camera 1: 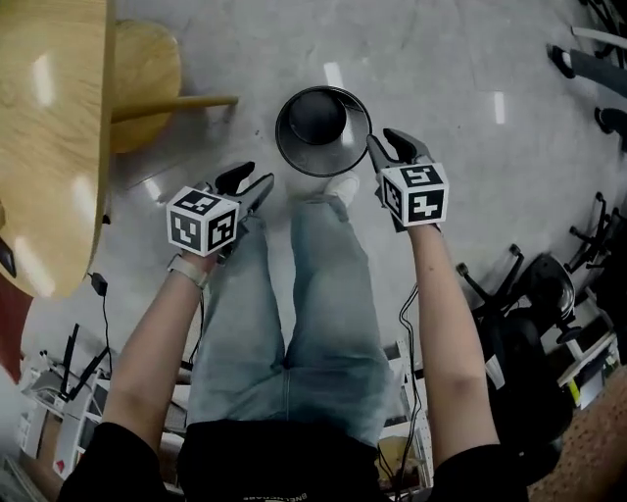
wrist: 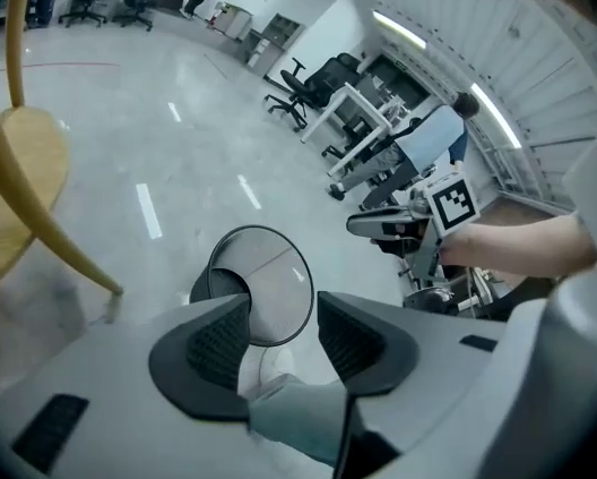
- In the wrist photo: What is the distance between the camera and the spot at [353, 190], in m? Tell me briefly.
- From where the picture was taken, the spot at [353, 190] is about 1.899 metres away.
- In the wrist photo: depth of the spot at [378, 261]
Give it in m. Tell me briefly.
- The camera is separated from the spot at [378, 261] by 1.417 metres.
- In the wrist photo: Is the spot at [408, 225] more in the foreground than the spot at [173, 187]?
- yes
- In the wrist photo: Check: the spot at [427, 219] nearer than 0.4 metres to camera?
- yes
